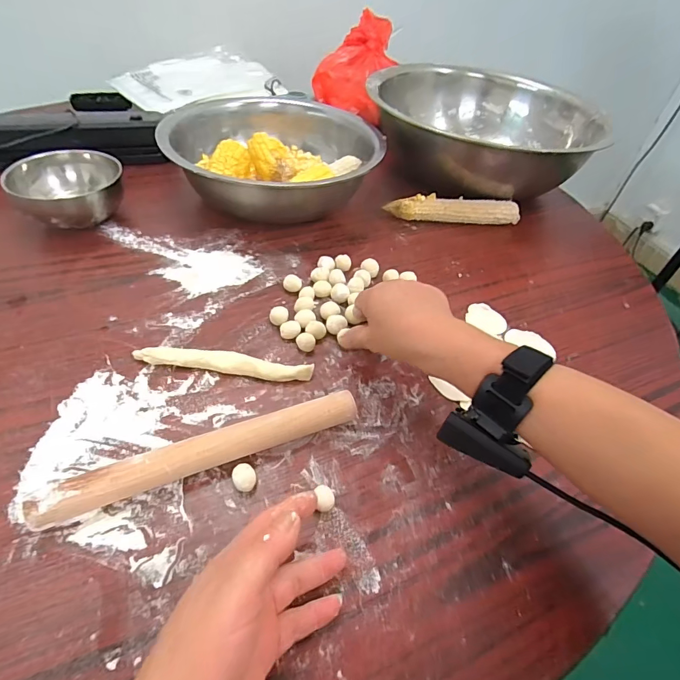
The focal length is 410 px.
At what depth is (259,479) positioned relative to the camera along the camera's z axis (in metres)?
0.337

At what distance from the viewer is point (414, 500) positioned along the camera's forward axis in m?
0.338

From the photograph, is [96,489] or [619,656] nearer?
[96,489]

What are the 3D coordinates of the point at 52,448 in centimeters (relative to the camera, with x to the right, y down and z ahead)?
(-23.9, 9.0, 33.8)

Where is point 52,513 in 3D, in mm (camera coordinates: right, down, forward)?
(-201, 121, 284)

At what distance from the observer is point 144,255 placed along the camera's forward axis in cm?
52.6

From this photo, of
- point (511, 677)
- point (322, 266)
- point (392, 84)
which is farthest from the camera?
point (392, 84)

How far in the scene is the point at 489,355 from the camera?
28.9 cm

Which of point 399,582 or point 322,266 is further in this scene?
point 322,266

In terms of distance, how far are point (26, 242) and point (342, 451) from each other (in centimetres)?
51.9

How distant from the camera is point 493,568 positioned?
310 mm

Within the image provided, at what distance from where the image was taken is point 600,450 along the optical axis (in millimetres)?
247

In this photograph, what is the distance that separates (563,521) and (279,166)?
1.795 ft

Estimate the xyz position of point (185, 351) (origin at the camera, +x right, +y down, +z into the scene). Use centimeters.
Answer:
(-15.3, 1.1, 40.3)

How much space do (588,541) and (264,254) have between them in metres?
0.470

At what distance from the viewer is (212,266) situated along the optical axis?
1.703ft

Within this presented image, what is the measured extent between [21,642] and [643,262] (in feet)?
8.804

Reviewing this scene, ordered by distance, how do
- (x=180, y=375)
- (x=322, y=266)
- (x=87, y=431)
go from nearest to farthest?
(x=87, y=431) → (x=180, y=375) → (x=322, y=266)

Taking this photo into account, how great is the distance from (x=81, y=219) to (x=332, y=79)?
0.604 m

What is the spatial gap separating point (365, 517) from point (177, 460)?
155mm

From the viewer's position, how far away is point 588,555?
32.6 cm

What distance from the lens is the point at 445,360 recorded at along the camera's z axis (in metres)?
0.307

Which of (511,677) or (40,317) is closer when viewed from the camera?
(511,677)
